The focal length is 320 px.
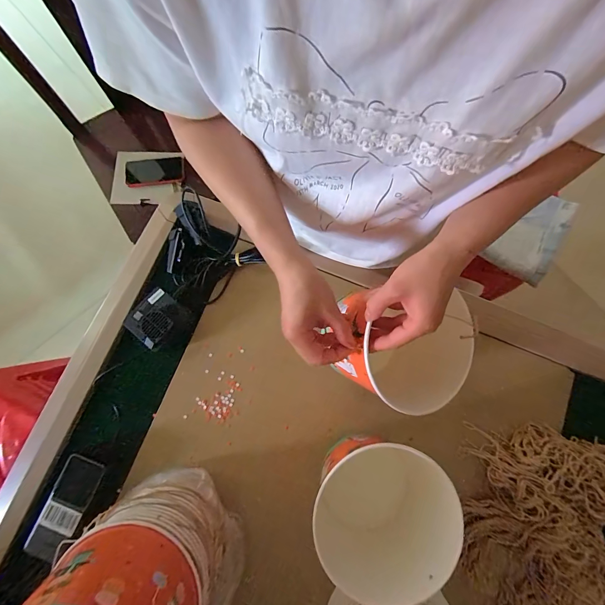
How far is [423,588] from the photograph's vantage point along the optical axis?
0.35m

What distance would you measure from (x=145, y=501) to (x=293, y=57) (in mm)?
490

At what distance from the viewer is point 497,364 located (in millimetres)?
529

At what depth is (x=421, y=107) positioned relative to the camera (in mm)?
225

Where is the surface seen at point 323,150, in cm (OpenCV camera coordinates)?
(1.8, -13.0, 27.4)

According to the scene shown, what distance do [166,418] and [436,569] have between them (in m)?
0.40

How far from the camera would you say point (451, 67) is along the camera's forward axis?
201 millimetres

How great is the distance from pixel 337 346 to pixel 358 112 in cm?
22.0

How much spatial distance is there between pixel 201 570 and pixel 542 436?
1.606ft

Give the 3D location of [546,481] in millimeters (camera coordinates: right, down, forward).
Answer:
(342, 251, 451)

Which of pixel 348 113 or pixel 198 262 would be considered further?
pixel 198 262

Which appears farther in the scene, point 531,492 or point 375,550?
point 531,492

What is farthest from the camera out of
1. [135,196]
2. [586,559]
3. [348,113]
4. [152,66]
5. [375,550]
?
[135,196]

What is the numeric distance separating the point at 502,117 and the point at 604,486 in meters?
0.54

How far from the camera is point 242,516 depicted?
1.517ft

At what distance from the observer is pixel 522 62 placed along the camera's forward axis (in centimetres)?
18.2

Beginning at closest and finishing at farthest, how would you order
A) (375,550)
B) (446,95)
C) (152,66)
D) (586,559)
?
(446,95), (152,66), (375,550), (586,559)

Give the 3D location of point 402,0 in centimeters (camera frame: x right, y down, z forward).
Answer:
(5.2, -15.8, 16.8)

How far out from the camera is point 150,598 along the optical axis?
0.29 metres

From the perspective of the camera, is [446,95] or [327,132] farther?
[327,132]

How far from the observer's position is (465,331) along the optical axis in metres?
0.41

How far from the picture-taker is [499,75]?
7.53 inches

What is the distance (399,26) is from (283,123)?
10.4 centimetres
